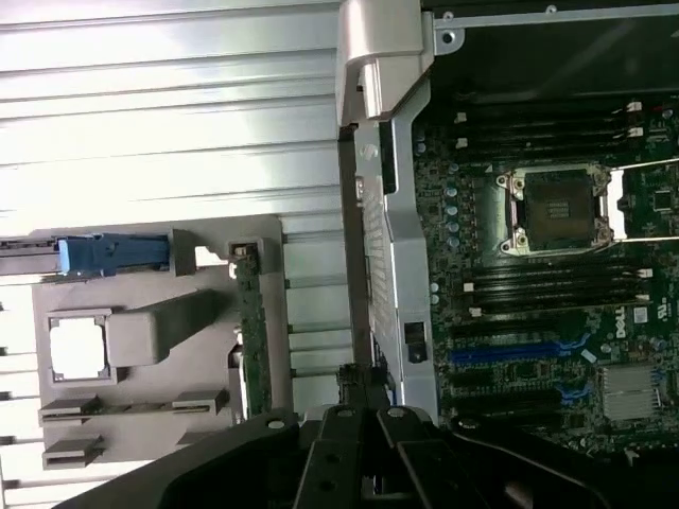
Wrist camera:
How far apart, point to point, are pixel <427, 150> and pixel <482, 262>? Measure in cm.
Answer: 10.4 centimeters
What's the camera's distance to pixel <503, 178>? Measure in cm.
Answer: 34.7 centimeters
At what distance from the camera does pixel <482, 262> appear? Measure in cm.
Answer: 34.9 centimeters
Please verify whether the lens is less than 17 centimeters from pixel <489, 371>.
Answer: no
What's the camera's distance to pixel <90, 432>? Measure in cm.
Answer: 35.8 centimeters
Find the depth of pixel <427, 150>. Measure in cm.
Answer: 34.6 centimeters
